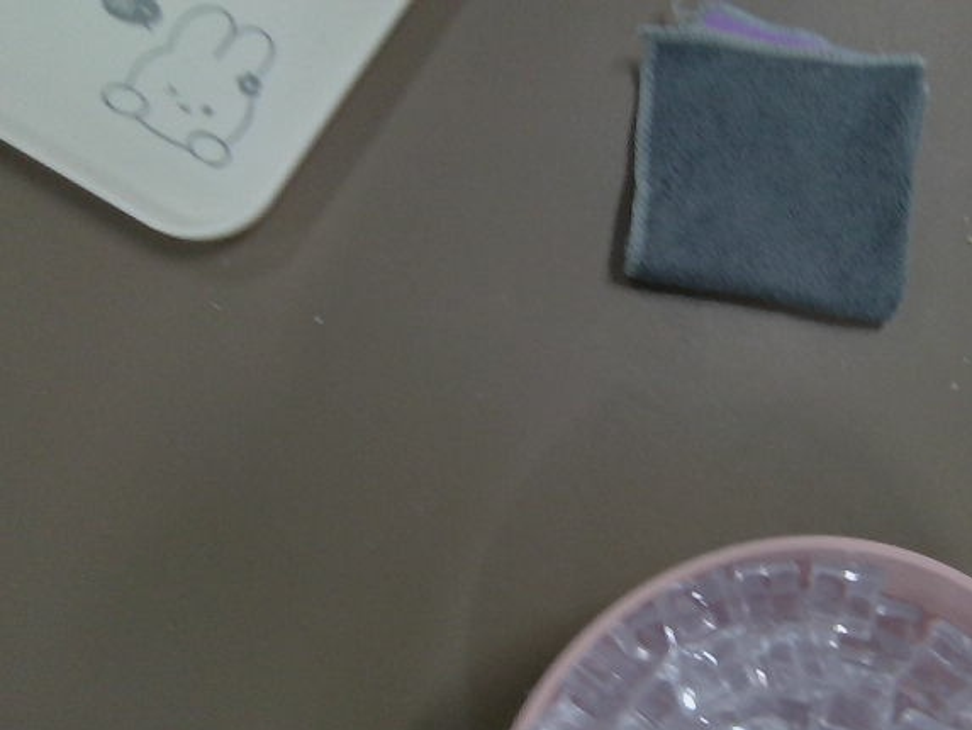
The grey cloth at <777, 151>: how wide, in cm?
Probably around 12.2 cm.
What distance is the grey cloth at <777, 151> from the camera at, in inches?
I'd say 13.6 in.
